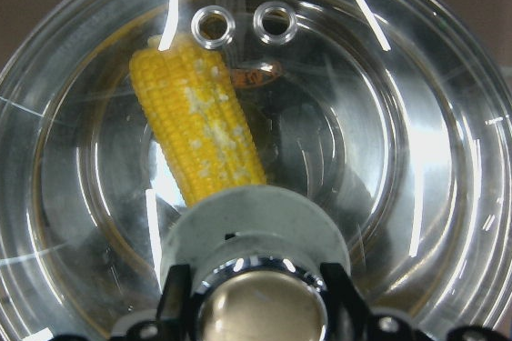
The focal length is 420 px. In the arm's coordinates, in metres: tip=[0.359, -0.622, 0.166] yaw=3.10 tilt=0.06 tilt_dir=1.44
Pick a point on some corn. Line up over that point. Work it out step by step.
Corn: pixel (184, 91)
Where the gripper would land: (254, 286)
Error right in the image ≈ -0.031 m
Error up in the image ≈ 0.070 m
Image right, in the arm's axes = (cos(yaw), sin(yaw)) = (cos(3.10), sin(3.10)) = (-0.999, 0.042)
Image up, in the arm's axes = (-sin(yaw), cos(yaw)) = (-0.042, -0.999)
Move = error right × image right + error up × image up = -0.031 × (-0.999, 0.042) + 0.070 × (-0.042, -0.999) = (0.028, -0.071) m
New position = tip + move = (0.359, -0.622) + (0.028, -0.071) = (0.387, -0.693) m
Length of the move = √(0.028² + (-0.071)²) = 0.076 m
Lined up before moving (within 0.02 m)? 0.076 ≥ 0.02, so no
